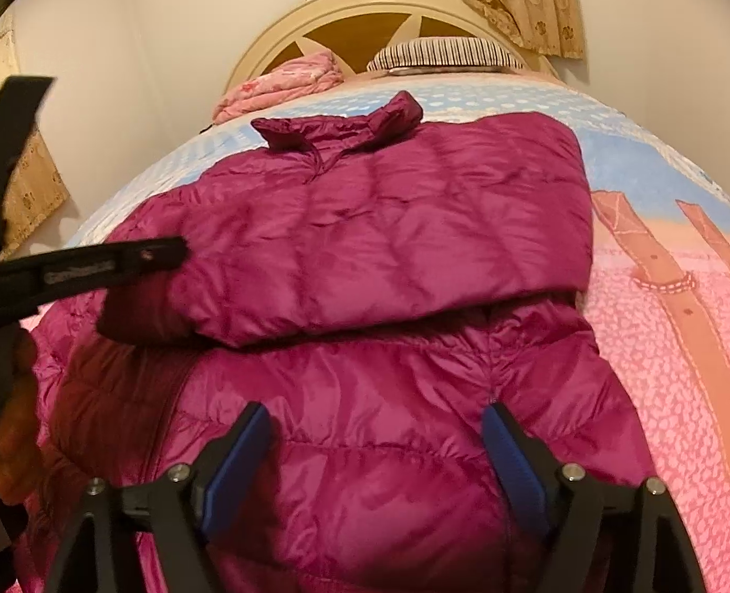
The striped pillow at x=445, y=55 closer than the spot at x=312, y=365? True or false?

False

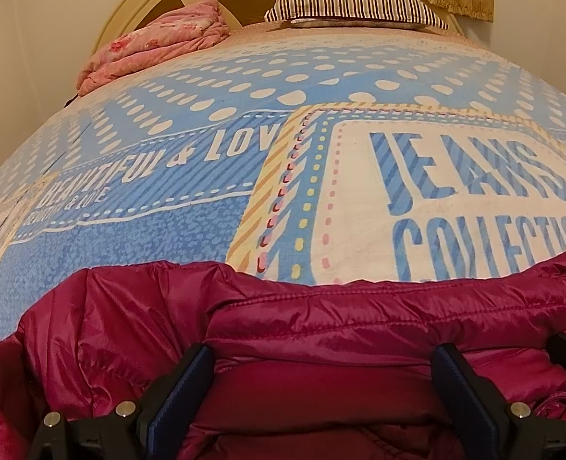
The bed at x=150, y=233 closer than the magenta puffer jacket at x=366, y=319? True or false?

False

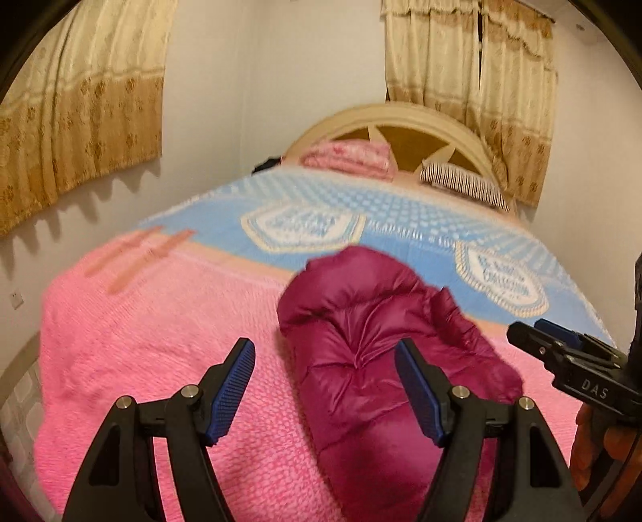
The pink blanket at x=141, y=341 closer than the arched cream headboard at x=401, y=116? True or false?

True

